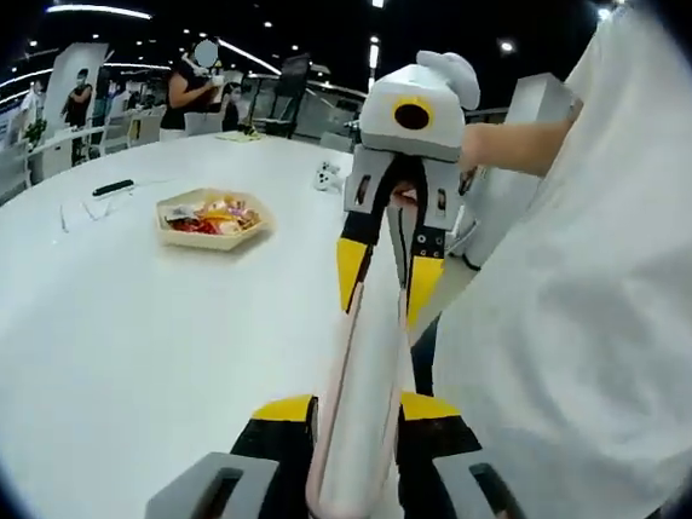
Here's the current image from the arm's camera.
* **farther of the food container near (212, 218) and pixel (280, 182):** Pixel (280, 182)
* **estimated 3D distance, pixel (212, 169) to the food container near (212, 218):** 0.43 m
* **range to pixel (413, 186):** 0.22 m
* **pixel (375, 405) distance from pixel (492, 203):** 2.71 m
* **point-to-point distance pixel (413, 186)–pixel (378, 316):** 0.17 m
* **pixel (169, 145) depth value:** 0.90 m
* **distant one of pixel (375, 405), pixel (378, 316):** Pixel (378, 316)
